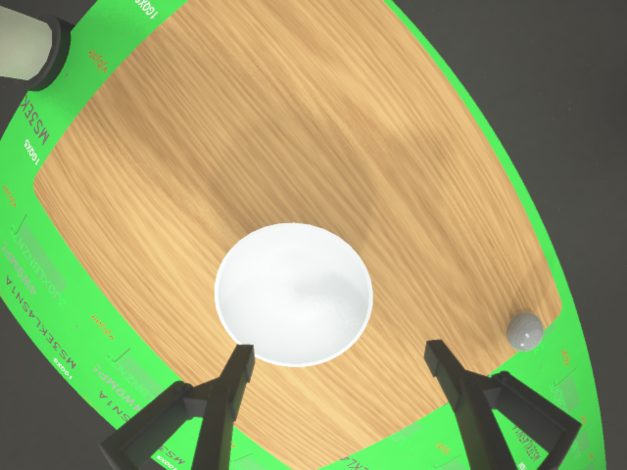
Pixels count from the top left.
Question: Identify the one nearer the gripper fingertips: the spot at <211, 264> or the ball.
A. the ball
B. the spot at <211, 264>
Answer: B. the spot at <211, 264>

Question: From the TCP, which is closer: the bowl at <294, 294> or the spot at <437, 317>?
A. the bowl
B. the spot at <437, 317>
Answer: A. the bowl

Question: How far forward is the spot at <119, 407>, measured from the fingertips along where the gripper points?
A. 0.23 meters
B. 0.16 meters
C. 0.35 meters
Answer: B. 0.16 meters

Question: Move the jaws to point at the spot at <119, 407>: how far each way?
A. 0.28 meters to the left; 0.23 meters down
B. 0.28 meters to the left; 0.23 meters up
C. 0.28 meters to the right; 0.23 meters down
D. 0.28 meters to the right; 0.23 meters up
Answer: A. 0.28 meters to the left; 0.23 meters down

